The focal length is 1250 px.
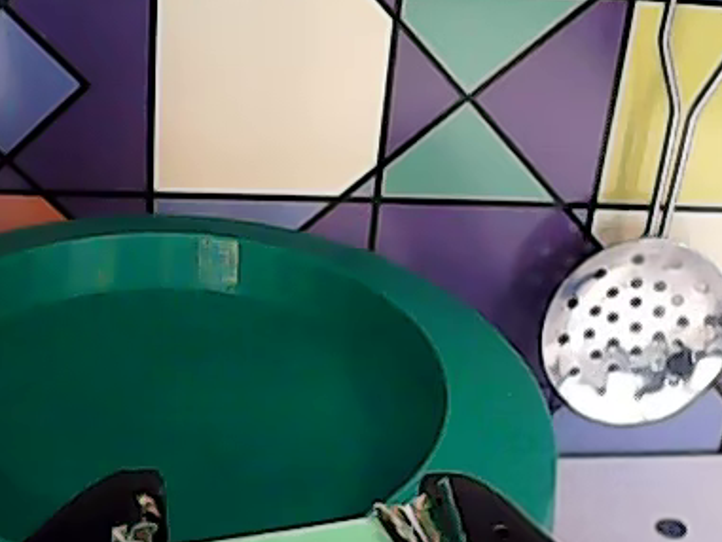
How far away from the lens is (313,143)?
0.313m

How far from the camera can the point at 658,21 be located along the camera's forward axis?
30.7 cm

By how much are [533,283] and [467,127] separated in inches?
2.01

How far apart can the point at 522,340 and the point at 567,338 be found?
20mm

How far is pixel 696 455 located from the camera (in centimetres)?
38.4

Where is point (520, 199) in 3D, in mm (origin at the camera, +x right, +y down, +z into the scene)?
(42, -19, 327)

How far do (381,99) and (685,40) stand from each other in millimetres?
78

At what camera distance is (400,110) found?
0.311 metres

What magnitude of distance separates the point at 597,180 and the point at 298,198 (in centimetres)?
7.9

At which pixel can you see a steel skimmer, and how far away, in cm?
[637,330], 32.9 cm

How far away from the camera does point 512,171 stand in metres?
0.323

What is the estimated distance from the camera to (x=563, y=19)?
0.997 feet

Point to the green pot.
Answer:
[163, 395]

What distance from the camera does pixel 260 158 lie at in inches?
12.33

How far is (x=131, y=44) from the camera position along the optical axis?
0.295 meters

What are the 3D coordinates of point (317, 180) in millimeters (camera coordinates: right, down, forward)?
(-11, -23, 318)
